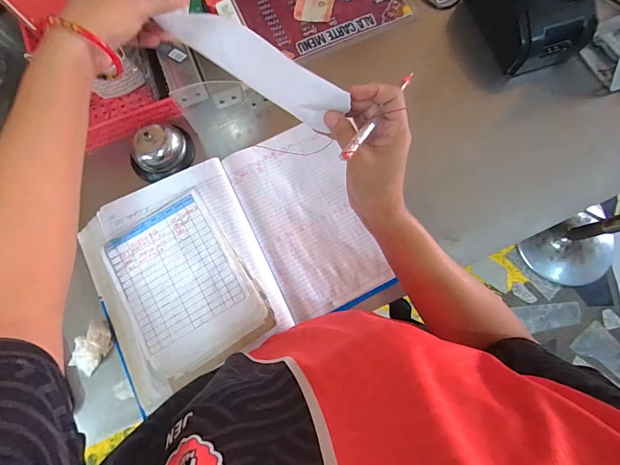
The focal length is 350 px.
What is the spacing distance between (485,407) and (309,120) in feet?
0.884

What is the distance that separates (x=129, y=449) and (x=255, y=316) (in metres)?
0.201

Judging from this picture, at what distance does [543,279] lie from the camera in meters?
1.374

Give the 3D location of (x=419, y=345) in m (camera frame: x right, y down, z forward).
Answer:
(0.081, 0.082, 0.263)

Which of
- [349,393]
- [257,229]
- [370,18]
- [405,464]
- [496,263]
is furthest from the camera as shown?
[496,263]

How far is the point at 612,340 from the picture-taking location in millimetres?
1325

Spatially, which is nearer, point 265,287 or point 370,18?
point 265,287

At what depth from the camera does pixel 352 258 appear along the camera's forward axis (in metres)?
0.485

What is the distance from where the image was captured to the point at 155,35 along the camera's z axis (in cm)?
36.1

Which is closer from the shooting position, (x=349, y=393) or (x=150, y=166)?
(x=349, y=393)

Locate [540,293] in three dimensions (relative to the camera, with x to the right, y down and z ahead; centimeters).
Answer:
(88.7, 22.9, 136.5)

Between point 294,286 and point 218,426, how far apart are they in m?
0.241

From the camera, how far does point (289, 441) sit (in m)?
0.234

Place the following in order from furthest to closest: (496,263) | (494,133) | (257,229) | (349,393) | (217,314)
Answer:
(496,263) → (494,133) → (257,229) → (217,314) → (349,393)

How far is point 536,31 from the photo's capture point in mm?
493

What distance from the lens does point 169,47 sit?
446mm

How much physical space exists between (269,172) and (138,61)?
0.843ft

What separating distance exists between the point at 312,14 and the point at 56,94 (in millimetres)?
454

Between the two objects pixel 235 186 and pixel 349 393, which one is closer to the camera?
pixel 349 393

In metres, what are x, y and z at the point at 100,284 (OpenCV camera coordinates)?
(-0.293, 0.071, 0.488)

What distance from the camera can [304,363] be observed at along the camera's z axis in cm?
30.2

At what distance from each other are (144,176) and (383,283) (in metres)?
0.395

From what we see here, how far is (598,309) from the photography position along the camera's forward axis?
135.6 centimetres
